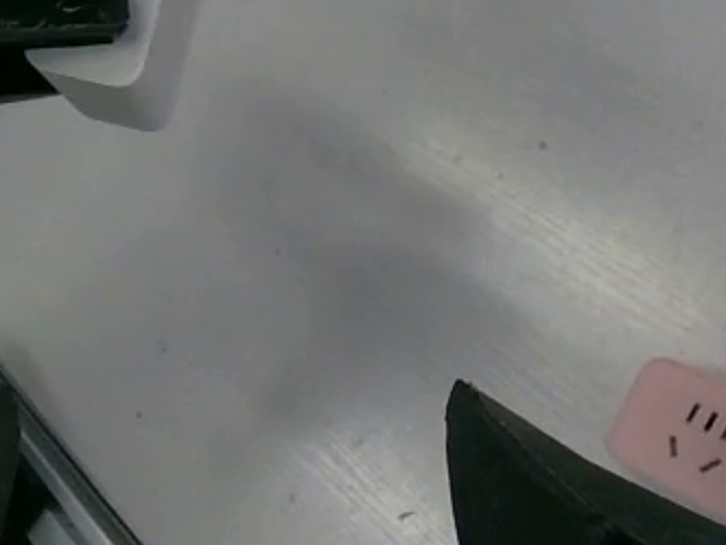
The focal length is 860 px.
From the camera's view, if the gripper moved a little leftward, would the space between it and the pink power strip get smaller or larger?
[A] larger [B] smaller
A

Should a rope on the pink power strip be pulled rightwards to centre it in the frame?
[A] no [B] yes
A

